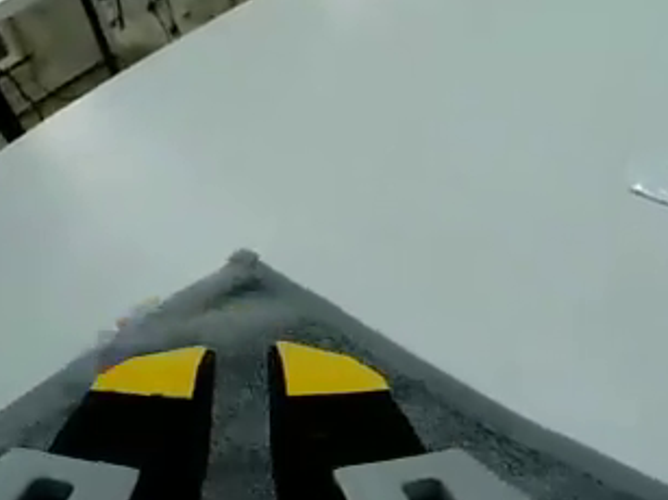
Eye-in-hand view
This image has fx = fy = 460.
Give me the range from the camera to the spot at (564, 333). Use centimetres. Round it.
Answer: 18 cm
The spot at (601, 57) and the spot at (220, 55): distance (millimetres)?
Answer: 345 mm
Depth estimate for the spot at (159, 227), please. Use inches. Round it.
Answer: 10 in
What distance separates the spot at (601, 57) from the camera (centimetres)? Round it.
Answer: 30 cm
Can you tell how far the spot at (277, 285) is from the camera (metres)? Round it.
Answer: 0.21 m
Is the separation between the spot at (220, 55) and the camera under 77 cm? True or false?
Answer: True
